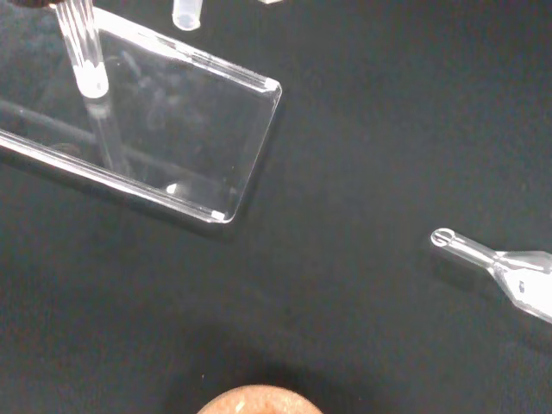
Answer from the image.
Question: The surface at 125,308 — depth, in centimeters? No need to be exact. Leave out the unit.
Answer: 27

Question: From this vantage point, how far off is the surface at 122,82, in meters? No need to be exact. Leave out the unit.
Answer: 0.31

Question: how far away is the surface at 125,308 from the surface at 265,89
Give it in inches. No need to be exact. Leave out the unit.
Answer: 6

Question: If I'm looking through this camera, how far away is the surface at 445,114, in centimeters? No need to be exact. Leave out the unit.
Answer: 34

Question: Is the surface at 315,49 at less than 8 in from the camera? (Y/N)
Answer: N

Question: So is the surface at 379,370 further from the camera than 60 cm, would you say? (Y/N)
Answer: N

